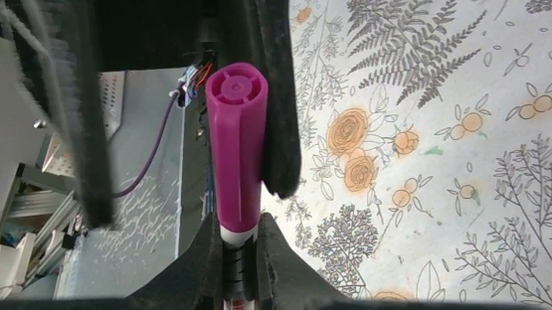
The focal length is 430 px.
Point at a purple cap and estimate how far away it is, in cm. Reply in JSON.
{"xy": [237, 83], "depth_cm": 8.5}
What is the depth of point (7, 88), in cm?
237.3
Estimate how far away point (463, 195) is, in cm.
24.0
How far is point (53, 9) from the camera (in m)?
0.09
